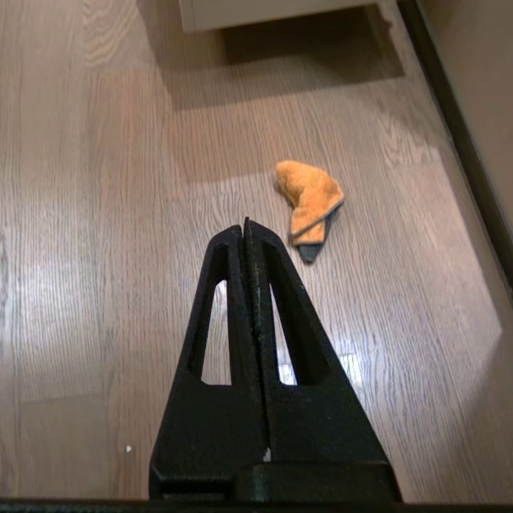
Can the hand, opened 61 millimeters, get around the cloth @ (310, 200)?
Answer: no
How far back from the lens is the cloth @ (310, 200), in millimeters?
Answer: 700 millimeters from the camera.
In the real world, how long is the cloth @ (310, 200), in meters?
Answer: close to 0.132 meters
